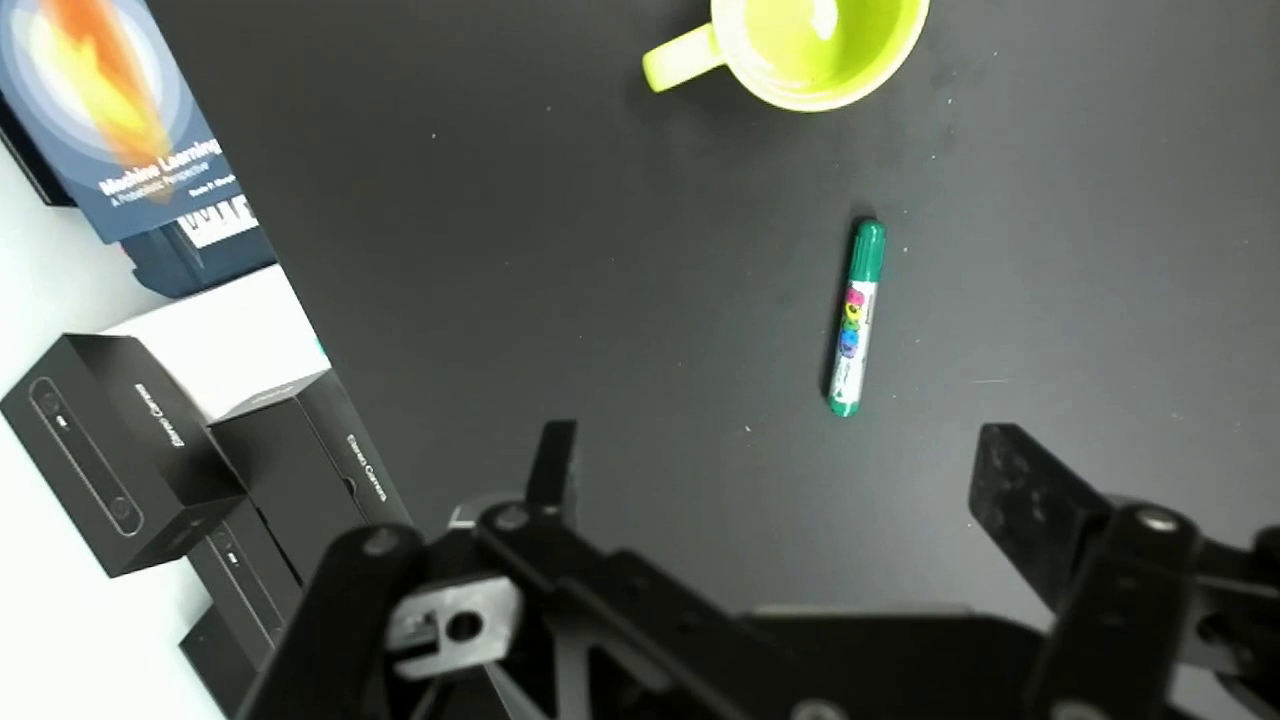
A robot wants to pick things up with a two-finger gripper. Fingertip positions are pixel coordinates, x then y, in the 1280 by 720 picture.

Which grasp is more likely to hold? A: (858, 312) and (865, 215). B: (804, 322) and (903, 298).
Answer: B

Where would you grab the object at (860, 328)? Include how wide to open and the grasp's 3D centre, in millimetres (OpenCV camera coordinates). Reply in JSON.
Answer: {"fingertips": [[822, 314], [885, 319]], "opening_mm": 38, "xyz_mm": [126, -28, 439]}

